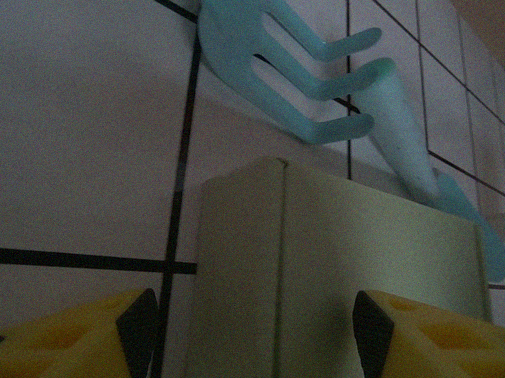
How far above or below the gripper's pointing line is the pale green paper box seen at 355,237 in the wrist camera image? 0.012 metres up
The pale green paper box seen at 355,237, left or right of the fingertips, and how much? 0.033 metres right
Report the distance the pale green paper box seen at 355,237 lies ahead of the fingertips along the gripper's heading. 0.018 metres
